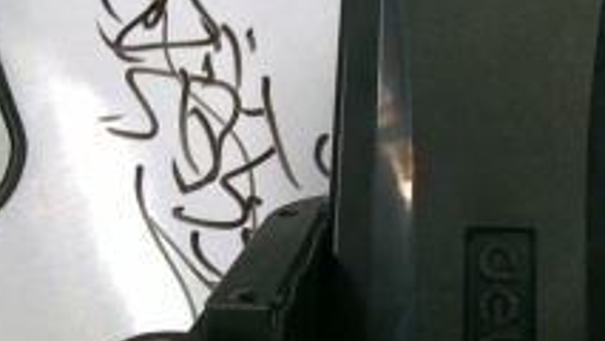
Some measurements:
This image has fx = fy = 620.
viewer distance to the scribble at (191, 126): 157 millimetres
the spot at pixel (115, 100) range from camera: 163 millimetres
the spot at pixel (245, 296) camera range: 67 millimetres
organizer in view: No
